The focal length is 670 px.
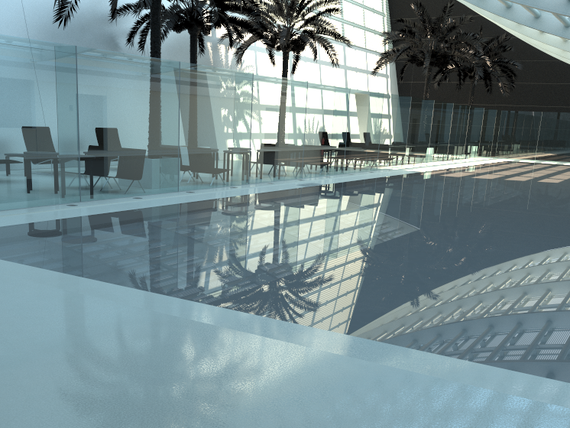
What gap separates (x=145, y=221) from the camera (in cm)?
1054

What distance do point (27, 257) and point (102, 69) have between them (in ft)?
18.5

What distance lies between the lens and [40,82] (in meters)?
11.1

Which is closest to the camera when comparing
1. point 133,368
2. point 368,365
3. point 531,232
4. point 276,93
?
point 133,368

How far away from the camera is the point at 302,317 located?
569 cm

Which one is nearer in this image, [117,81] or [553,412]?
[553,412]

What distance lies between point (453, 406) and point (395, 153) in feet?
73.4

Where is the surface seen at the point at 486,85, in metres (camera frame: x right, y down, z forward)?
(11.46, -7.16, 40.13)

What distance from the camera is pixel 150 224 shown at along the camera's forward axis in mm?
10267

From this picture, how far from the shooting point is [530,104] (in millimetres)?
40300

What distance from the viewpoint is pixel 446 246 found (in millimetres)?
9640

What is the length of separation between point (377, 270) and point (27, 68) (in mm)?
6667

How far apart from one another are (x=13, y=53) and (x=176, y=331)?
734cm

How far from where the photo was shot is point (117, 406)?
358 cm

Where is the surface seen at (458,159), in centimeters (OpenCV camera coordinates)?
(840, -256, 3346)

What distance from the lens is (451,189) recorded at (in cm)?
1869

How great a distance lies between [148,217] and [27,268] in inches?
162

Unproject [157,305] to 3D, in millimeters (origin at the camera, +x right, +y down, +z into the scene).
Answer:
(-1122, 797, 5752)

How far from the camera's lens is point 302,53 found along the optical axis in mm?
33125

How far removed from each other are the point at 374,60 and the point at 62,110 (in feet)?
104

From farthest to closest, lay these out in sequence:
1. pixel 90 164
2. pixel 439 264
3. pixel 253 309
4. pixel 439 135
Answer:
pixel 439 135 → pixel 90 164 → pixel 439 264 → pixel 253 309

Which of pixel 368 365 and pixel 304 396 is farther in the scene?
pixel 368 365
